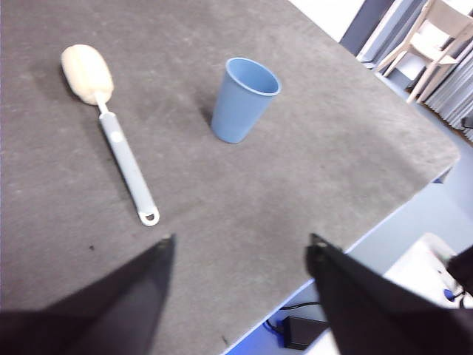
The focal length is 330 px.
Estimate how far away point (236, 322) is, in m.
0.347
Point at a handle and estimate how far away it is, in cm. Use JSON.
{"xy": [146, 210], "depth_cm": 37.4}
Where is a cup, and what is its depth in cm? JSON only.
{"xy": [240, 107], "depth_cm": 47.2}
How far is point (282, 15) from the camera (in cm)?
101.4
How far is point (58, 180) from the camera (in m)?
0.370
